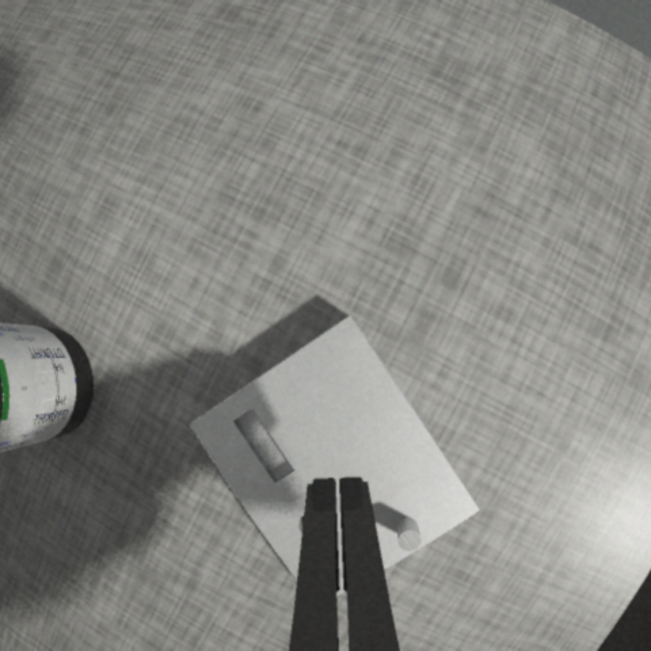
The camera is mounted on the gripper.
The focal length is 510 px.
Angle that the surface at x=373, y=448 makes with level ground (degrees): 0
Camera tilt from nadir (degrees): 6
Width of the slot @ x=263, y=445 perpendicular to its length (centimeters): 1
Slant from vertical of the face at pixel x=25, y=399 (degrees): 0
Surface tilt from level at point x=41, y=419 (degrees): 90
